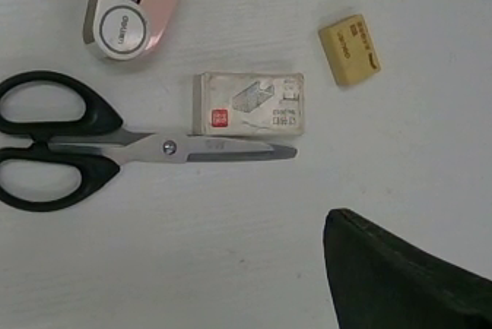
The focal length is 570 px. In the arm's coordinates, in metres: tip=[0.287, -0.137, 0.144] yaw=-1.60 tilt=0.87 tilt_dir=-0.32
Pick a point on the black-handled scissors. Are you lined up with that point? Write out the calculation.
Black-handled scissors: pixel (91, 144)
Going straight down, the gripper lands at: (72, 172)
Offset right in the picture ~ 0.009 m
Offset up in the picture ~ 0.013 m
Picture right, in the arm's axes = (cos(yaw), sin(yaw)) = (cos(-1.60), sin(-1.60)) = (-0.029, -1.000)
Picture up, in the arm's axes = (-sin(yaw), cos(yaw)) = (1.000, -0.029)
Move = offset right * picture right + offset up * picture up = 0.009 * (-0.029, -1.000) + 0.013 * (1.000, -0.029) = (0.013, -0.009) m
New position = tip + move = (0.287, -0.137) + (0.013, -0.009) = (0.300, -0.146) m
Distance to move = sqrt(0.013**2 + (-0.009)**2) = 0.016 m
Lined up (within 0.02 m)? 0.016 < 0.02, so yes
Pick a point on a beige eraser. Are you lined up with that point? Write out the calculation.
Beige eraser: pixel (351, 50)
Going straight down, the gripper lands at: (72, 172)
Offset right in the picture ~ 0.141 m
Offset up in the picture ~ 0.061 m
Picture right, in the arm's axes = (cos(yaw), sin(yaw)) = (cos(-1.60), sin(-1.60)) = (-0.029, -1.000)
Picture up, in the arm's axes = (-sin(yaw), cos(yaw)) = (1.000, -0.029)
Move = offset right * picture right + offset up * picture up = 0.141 * (-0.029, -1.000) + 0.061 * (1.000, -0.029) = (0.057, -0.143) m
New position = tip + move = (0.287, -0.137) + (0.057, -0.143) = (0.344, -0.280) m
Distance to move = sqrt(0.057**2 + (-0.143)**2) = 0.154 m
Lined up (within 0.02 m)? 0.154 >= 0.02, so no
